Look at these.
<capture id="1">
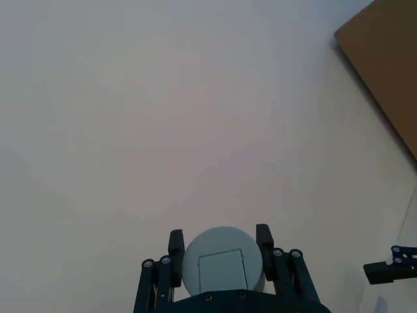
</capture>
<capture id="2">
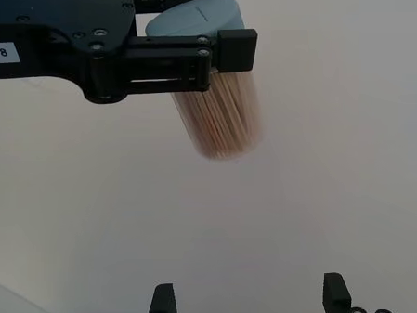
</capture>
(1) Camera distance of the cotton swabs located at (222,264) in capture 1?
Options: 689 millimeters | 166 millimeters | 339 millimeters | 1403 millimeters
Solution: 166 millimeters
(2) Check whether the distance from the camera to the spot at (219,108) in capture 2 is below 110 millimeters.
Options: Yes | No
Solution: No
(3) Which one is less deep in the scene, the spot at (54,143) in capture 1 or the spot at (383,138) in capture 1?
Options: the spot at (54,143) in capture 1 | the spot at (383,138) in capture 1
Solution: the spot at (54,143) in capture 1
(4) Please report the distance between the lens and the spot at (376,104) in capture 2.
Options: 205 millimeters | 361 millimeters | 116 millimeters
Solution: 361 millimeters
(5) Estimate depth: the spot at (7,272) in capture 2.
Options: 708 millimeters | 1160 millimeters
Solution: 708 millimeters
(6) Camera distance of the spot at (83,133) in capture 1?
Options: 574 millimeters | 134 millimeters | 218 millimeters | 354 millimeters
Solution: 354 millimeters
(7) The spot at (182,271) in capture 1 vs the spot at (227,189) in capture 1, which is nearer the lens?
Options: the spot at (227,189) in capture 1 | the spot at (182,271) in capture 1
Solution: the spot at (182,271) in capture 1
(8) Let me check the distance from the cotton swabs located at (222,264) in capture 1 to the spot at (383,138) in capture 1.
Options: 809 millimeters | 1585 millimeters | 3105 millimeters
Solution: 809 millimeters
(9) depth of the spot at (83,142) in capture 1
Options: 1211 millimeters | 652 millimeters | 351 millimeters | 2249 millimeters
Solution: 351 millimeters
